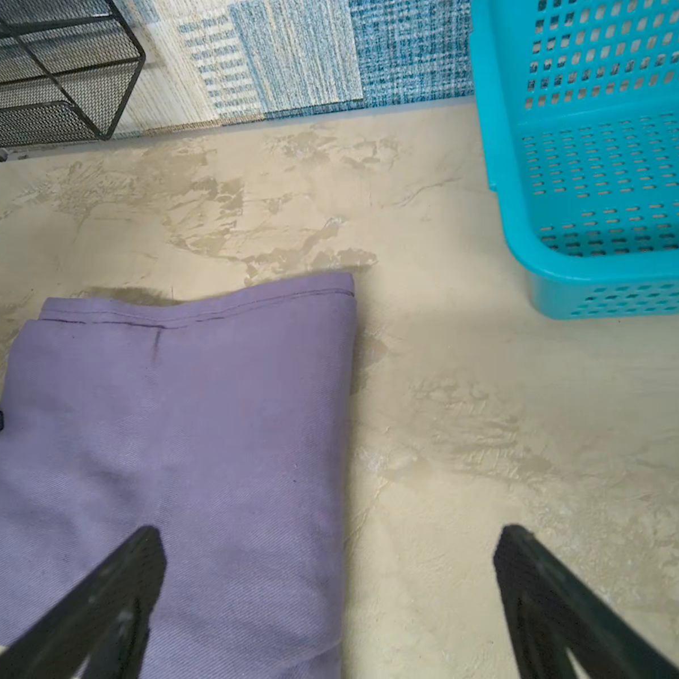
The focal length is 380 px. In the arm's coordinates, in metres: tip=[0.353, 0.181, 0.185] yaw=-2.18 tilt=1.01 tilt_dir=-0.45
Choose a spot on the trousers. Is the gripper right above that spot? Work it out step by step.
Trousers: at (173, 441)
Going straight down, the gripper lands at: (399, 568)
Error right in the picture ≈ -0.166 m
Error up in the picture ≈ 0.081 m
Picture right, in the arm's axes = (cos(yaw), sin(yaw)) = (cos(-2.18), sin(-2.18)) = (-0.572, -0.820)
Picture up, in the arm's axes = (-sin(yaw), cos(yaw)) = (0.820, -0.572)
Move = error right * picture right + error up * picture up = -0.166 * (-0.572, -0.820) + 0.081 * (0.820, -0.572) = (0.161, 0.090) m
Goal = tip + move = (0.353, 0.181) + (0.161, 0.090) = (0.514, 0.271) m
Length of the move = sqrt(0.161^2 + 0.090^2) = 0.184 m
Lined up (within 0.02 m)? 0.184 >= 0.02, so no
